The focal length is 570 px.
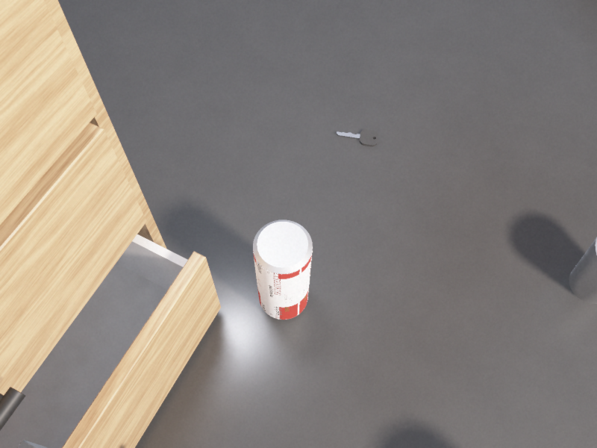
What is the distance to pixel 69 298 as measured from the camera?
42.0cm

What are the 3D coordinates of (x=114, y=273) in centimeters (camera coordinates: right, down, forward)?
(-19.9, 5.4, 61.2)

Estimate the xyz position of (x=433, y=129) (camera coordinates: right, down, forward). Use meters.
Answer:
(0.174, -0.121, 0.727)

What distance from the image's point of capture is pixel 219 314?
0.607m

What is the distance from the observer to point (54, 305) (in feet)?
1.332

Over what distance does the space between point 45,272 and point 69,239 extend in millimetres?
27

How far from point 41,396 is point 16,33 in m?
0.398

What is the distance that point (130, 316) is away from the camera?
59.0 cm

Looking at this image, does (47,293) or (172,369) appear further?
(172,369)

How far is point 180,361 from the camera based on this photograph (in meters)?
0.549

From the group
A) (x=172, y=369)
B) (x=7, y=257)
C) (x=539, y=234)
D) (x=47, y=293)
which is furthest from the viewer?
(x=539, y=234)

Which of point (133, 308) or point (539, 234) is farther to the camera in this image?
point (539, 234)

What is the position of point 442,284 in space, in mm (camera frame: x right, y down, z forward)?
(159, 67, 628)

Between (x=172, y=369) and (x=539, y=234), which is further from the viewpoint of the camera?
(x=539, y=234)

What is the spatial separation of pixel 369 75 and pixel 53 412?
55.3 centimetres

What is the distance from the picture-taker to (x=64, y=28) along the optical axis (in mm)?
315

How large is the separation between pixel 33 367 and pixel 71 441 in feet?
0.199

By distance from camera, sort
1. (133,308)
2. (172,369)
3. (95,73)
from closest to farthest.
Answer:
1. (172,369)
2. (133,308)
3. (95,73)

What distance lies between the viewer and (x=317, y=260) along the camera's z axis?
2.094 feet

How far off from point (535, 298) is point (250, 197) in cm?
34.2

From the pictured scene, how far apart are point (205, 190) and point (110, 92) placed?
201 millimetres

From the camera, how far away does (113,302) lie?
59.7cm

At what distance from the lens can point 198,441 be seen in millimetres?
547
